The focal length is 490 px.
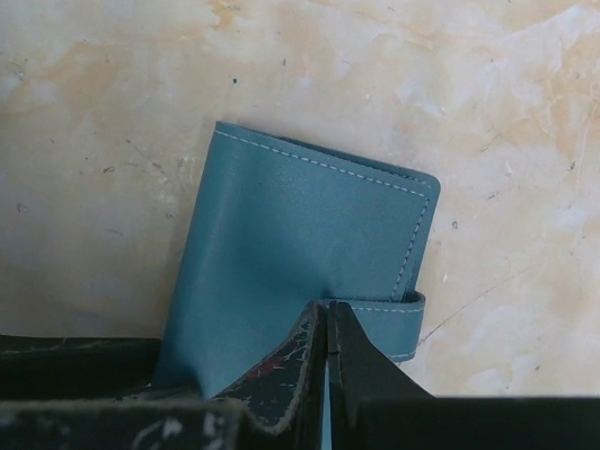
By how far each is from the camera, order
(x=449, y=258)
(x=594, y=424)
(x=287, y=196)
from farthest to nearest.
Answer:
(x=449, y=258)
(x=287, y=196)
(x=594, y=424)

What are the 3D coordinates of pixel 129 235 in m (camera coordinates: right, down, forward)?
(-0.055, 0.003, 0.162)

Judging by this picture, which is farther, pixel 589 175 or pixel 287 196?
pixel 589 175

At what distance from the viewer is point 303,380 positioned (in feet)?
0.281

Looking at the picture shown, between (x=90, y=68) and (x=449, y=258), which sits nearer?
(x=90, y=68)

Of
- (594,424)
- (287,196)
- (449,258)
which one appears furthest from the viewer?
(449,258)

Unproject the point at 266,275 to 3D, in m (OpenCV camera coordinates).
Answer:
(-0.010, 0.016, 0.155)

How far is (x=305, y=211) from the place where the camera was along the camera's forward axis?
0.499 ft

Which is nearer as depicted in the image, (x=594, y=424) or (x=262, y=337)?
(x=594, y=424)

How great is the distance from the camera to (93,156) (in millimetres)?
157

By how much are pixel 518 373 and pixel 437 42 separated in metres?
0.131

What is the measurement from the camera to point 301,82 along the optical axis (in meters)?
0.159

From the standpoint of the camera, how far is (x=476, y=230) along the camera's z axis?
0.572 ft

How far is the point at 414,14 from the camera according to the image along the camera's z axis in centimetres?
15.9

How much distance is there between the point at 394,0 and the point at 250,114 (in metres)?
0.059

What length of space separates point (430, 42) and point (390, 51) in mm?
14

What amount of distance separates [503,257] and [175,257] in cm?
11.8

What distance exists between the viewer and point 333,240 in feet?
0.508

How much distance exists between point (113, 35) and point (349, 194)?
0.085 m

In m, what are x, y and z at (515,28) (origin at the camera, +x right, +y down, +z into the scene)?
(0.074, -0.068, 0.163)

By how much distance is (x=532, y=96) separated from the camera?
168mm

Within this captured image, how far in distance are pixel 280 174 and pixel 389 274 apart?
0.049 m

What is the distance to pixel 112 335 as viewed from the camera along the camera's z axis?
16.7 centimetres
